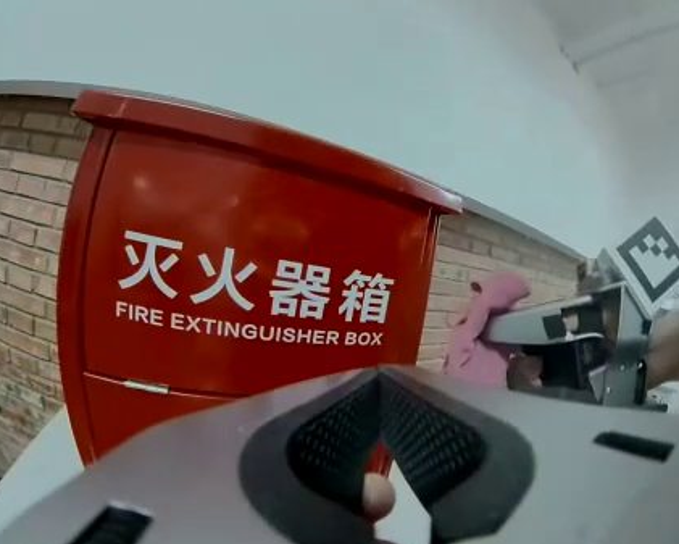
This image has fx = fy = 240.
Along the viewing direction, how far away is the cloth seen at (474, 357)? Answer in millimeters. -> 198
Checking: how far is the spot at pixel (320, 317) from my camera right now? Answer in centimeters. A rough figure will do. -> 20
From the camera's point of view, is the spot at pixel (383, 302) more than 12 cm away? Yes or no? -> yes
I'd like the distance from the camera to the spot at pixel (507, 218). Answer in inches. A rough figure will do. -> 28
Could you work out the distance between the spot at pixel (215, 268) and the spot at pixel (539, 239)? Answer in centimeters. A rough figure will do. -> 122
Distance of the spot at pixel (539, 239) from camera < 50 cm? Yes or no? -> no
